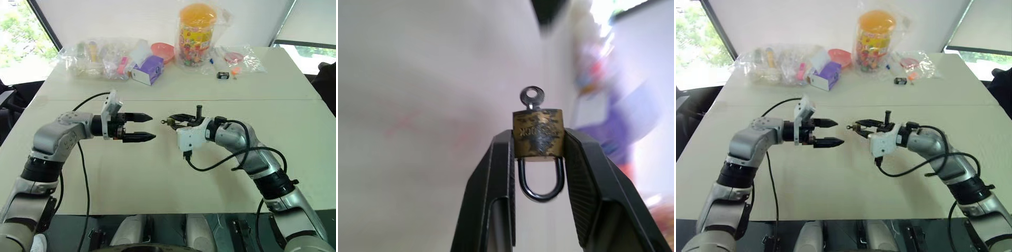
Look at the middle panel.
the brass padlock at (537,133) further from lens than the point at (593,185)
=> yes
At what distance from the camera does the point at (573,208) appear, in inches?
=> 2.9 inches
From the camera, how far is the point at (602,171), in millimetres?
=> 63 millimetres
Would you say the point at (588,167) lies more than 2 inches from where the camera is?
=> yes
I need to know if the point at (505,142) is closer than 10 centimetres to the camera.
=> yes
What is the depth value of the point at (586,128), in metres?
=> 0.361 metres
